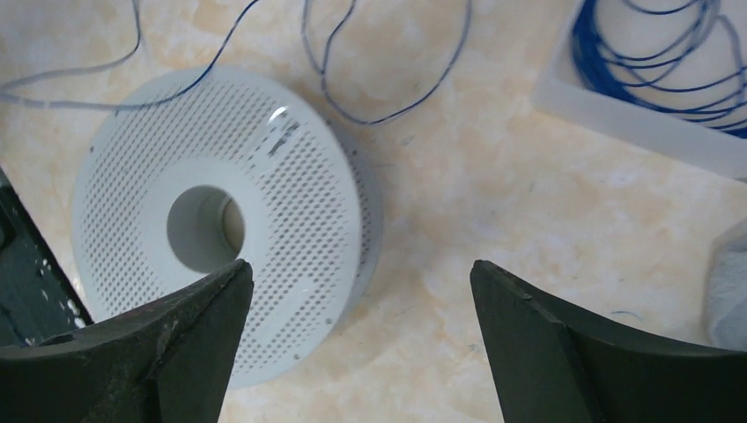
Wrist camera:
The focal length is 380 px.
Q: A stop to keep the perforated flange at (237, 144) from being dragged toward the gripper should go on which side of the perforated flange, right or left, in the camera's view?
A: right
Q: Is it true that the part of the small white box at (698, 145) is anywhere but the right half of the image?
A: no
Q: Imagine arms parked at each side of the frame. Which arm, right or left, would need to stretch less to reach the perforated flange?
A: left
